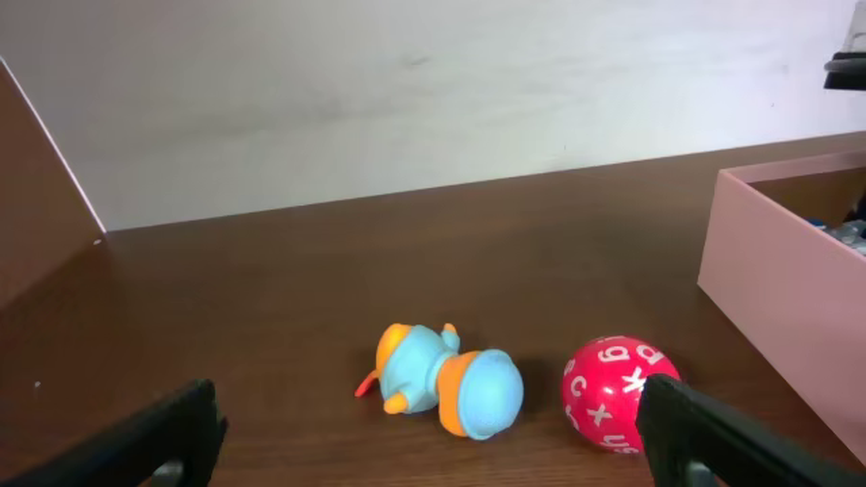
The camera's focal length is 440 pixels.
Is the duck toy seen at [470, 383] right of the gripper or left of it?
Right
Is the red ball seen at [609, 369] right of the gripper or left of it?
Right
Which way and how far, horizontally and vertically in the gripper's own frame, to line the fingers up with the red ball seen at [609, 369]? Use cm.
Right 9.3 cm; down 9.0 cm
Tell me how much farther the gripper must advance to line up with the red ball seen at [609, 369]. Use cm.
Around 10.9 cm
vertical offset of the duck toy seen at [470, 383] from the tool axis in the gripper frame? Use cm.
Down 11.2 cm
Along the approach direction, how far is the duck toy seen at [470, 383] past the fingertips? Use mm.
Around 123 mm
